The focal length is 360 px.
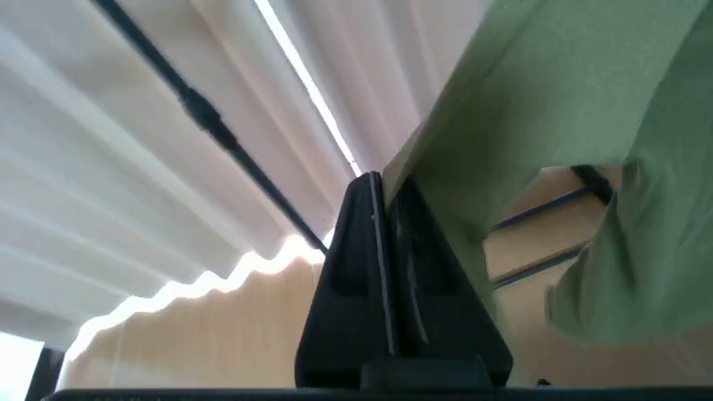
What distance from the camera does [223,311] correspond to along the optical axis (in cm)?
130.9

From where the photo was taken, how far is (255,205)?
110.1 cm

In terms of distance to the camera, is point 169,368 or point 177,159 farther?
point 169,368

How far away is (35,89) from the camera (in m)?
0.704

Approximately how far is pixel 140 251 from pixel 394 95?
908 millimetres

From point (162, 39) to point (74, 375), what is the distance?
1396 millimetres

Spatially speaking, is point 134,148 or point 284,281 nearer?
point 134,148

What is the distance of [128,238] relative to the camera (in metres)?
1.079

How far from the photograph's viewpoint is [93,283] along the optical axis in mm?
1213

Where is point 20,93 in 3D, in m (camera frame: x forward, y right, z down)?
(0.705, -0.650, -0.210)

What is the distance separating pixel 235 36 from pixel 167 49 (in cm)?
13.2

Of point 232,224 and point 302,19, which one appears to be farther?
point 232,224

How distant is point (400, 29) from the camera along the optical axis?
29.92 inches

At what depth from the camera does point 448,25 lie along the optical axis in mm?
777

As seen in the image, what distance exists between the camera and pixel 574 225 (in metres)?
1.050

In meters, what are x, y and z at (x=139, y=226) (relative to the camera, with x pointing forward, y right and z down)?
(1.040, -0.613, 0.076)

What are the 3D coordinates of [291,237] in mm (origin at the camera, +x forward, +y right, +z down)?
(1279, -215, 132)

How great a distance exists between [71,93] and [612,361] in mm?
1323

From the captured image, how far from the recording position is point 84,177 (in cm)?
87.5

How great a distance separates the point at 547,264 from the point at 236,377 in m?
1.010

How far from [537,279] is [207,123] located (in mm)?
939
